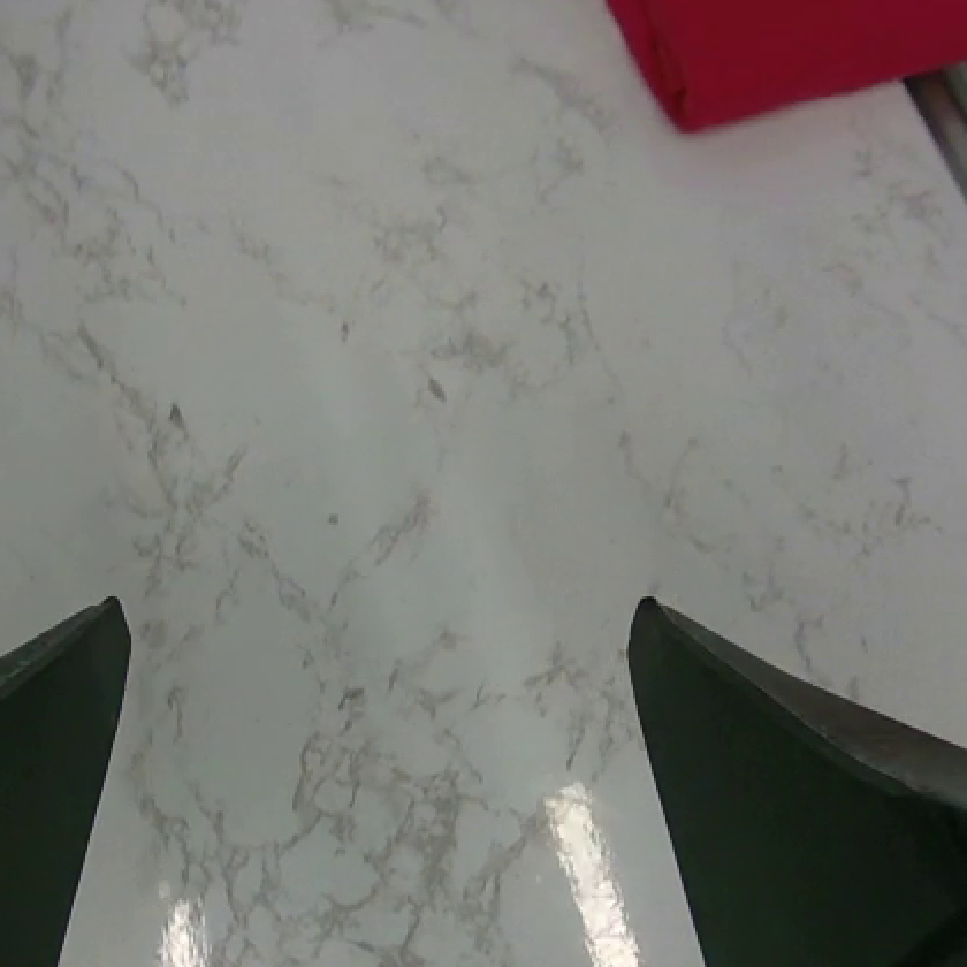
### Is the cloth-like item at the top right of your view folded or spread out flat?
It looks folded, with layers visible at its edge.

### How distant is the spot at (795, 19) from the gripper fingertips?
Roughly 435 millimetres.

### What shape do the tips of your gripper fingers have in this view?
They taper to narrow, rounded points.

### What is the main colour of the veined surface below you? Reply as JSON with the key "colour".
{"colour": "white"}

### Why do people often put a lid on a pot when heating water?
A lid keeps heat and steam in, so the water boils sooner.

